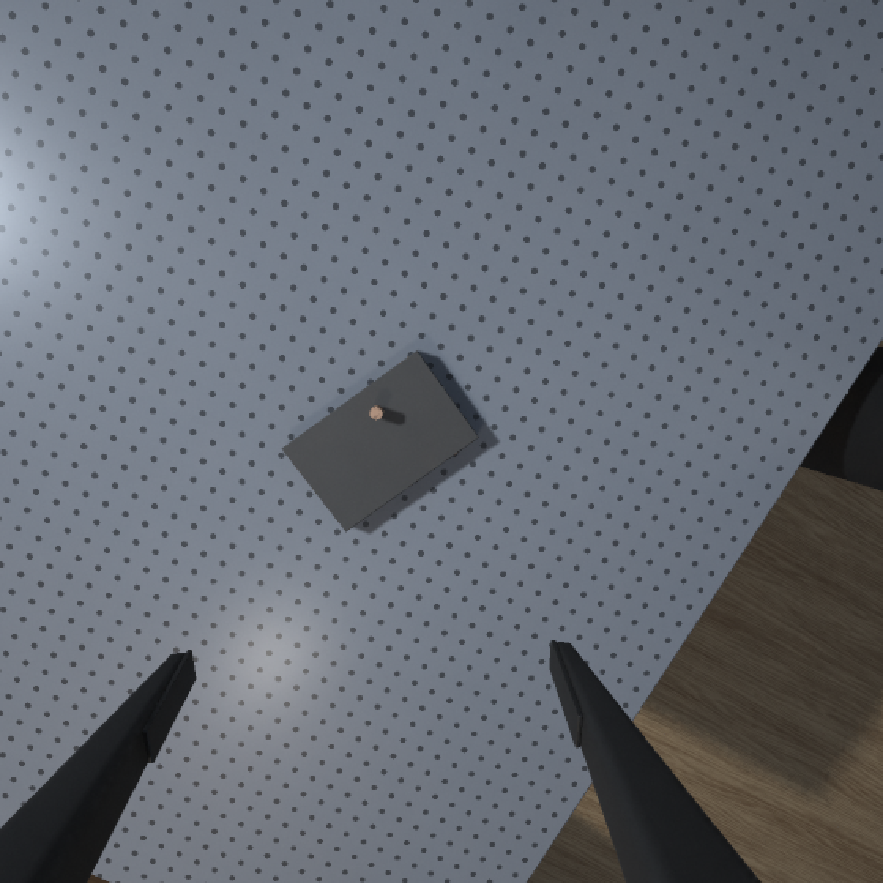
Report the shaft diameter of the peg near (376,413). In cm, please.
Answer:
0.6 cm
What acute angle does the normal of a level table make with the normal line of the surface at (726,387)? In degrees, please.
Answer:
0°
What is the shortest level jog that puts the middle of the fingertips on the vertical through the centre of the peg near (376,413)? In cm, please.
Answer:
4.2 cm
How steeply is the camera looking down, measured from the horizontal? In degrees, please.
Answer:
81°
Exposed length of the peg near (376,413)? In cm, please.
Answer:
1.0 cm
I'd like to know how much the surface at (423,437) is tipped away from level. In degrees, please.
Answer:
0°
